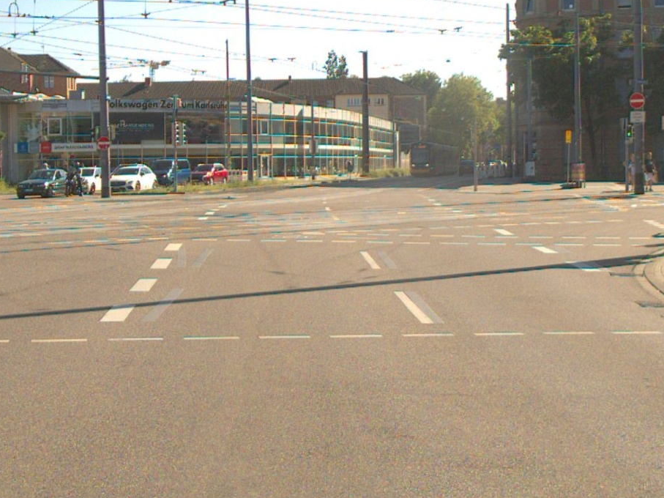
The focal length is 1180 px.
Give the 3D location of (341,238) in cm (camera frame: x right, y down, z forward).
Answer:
(19, -21, 2389)

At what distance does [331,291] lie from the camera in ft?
49.4

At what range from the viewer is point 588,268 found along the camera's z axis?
726 inches

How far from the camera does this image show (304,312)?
1298cm

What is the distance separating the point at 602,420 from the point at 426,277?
951 cm

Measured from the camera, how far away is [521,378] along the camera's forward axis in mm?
8930

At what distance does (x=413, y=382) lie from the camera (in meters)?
8.84

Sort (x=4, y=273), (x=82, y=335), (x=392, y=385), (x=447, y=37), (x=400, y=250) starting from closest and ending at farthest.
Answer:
1. (x=392, y=385)
2. (x=82, y=335)
3. (x=4, y=273)
4. (x=400, y=250)
5. (x=447, y=37)

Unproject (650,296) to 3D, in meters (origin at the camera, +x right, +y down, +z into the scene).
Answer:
(3.93, 0.55, 14.90)

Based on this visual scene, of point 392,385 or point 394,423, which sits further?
point 392,385

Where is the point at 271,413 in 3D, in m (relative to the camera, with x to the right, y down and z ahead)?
(-0.39, 1.00, 7.63)

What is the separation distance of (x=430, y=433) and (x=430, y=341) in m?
3.71

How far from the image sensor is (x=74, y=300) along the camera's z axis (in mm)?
13878

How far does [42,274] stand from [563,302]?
7.41 m

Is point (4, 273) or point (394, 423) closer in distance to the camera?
point (394, 423)

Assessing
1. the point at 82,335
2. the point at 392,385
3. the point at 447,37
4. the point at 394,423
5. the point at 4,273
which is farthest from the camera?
the point at 447,37

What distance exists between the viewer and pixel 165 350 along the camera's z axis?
33.4ft

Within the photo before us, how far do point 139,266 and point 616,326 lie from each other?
27.9 ft

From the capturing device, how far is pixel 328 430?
713cm

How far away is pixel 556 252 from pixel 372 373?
12397 mm

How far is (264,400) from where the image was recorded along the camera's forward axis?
8050 mm

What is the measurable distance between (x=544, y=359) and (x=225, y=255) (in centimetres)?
1071
